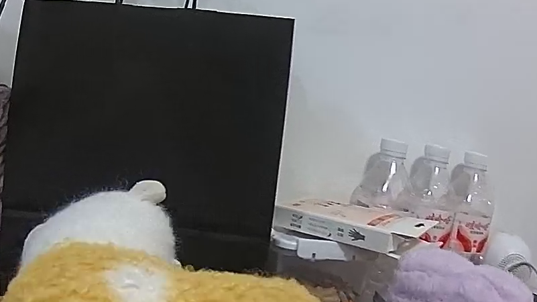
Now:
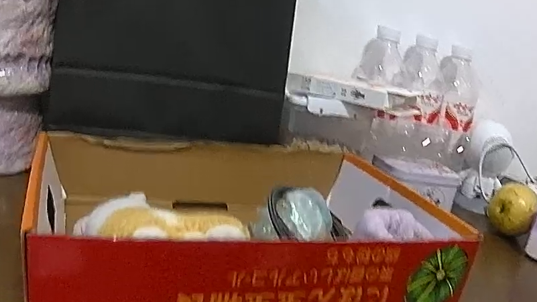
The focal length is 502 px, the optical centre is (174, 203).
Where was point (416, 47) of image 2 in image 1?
[424, 159]
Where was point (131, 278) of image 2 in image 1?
out of view
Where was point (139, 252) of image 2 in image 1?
out of view
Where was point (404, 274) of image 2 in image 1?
out of view
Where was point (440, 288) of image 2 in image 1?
out of view
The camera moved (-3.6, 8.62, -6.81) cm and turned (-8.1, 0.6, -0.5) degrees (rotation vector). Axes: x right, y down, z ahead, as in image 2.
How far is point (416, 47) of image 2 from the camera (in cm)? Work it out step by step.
Match in image 1: (424, 159)
Lens distortion: too large to triangulate
Depth ≈ 60.9 cm
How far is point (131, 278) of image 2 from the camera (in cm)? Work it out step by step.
Match in image 1: out of view, so can't triangulate
Depth ≈ 27.9 cm
